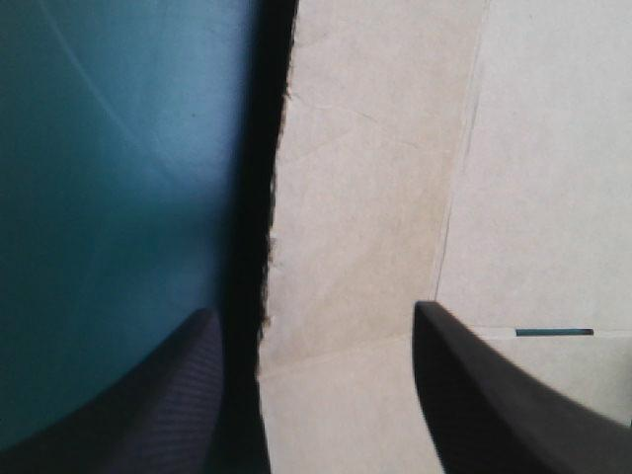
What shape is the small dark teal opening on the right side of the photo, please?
A thin, narrow rectangle
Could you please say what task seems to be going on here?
Possibly handling or folding cardboard
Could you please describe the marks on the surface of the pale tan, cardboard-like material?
It has faint creases and thin lines running across its surface.
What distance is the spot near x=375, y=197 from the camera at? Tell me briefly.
20.6 cm or so.
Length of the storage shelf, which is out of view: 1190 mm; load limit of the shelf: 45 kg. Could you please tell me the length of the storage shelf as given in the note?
1190 mm
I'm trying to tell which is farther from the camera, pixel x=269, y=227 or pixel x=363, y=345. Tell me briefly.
It's pixel x=363, y=345.
